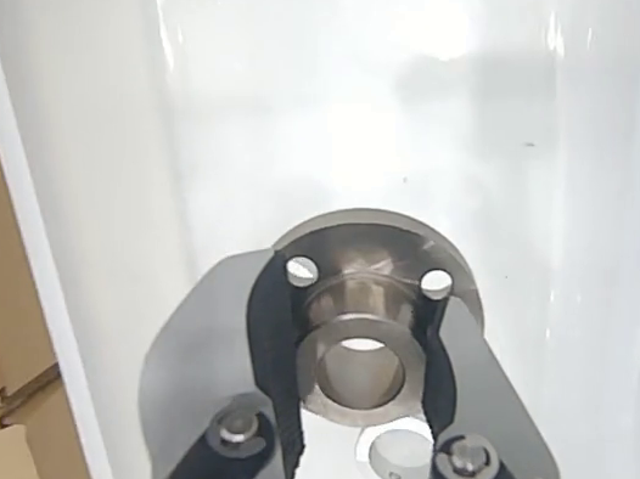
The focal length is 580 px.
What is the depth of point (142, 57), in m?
0.257
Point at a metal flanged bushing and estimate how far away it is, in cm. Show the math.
Location: (357, 300)
Edge pixels: (367, 210), (401, 415)
Apparent span = √((401 − 367)² + (415 − 210)²) = 208 px
Actual span ≈ 4.7 cm
Depth = focal length × actual span ÷ apparent span = 580 × 4.7 ÷ 208 = 13.1 cm
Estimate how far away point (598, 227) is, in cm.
24.4
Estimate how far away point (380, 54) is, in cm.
23.6
